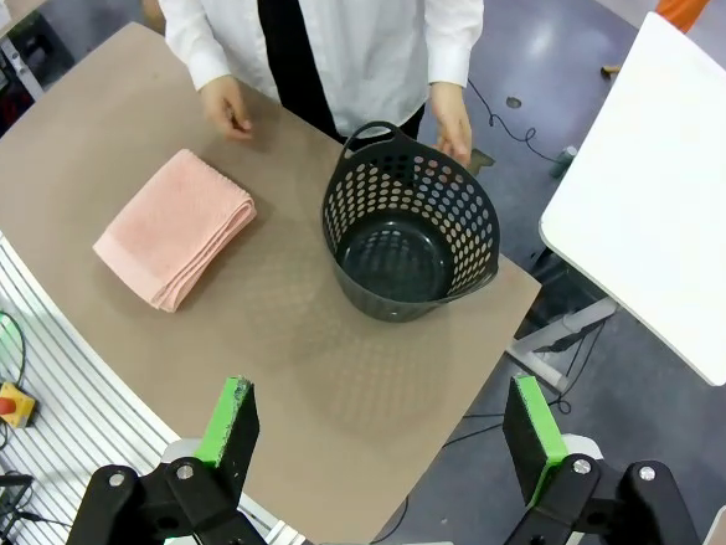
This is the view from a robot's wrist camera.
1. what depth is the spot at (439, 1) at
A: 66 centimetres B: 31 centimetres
A: 66 centimetres
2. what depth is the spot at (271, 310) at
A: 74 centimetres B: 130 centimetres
A: 74 centimetres
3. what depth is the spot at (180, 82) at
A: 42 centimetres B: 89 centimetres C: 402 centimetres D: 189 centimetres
B: 89 centimetres
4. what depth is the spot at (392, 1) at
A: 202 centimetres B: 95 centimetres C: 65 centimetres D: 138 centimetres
C: 65 centimetres
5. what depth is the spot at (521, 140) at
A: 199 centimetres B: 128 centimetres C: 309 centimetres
A: 199 centimetres
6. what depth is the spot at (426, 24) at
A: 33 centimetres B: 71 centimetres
B: 71 centimetres
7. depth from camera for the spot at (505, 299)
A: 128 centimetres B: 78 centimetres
B: 78 centimetres
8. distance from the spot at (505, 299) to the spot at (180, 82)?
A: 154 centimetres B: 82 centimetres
B: 82 centimetres
